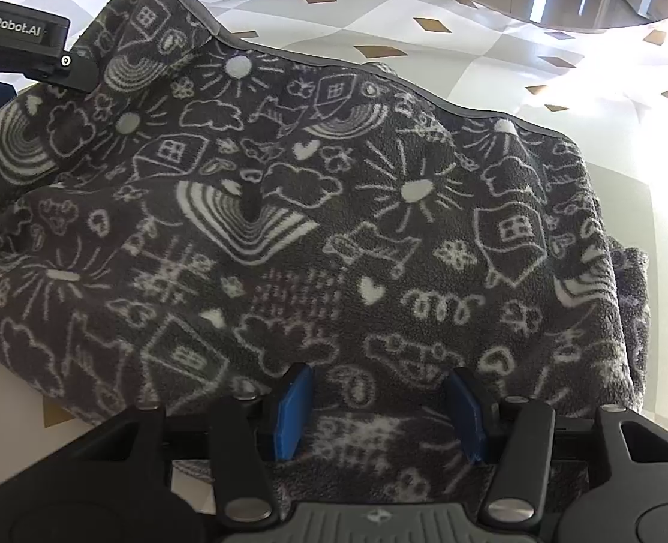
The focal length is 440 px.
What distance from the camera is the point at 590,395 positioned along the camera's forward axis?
0.111 meters

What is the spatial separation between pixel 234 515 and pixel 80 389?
102 millimetres

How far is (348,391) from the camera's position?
0.448ft

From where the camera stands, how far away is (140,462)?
0.068 m

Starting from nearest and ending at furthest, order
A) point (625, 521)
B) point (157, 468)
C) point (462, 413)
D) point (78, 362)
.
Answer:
point (625, 521), point (157, 468), point (462, 413), point (78, 362)

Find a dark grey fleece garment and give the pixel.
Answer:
[315,229]

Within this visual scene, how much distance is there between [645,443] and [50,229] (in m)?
0.235

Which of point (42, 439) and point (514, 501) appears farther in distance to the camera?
point (42, 439)

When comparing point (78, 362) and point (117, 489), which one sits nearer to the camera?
point (117, 489)

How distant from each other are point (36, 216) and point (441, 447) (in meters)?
0.206

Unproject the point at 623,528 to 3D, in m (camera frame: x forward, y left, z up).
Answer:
(0.045, -0.039, -0.036)

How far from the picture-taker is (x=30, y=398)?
161 millimetres

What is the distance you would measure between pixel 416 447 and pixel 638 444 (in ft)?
0.224

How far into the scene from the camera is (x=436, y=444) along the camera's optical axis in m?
0.122

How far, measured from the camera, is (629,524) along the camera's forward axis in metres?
0.045

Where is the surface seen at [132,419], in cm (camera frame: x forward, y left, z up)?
(8.2, 4.2, -3.0)

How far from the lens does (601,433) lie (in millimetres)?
71

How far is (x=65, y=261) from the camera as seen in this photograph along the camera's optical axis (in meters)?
0.174
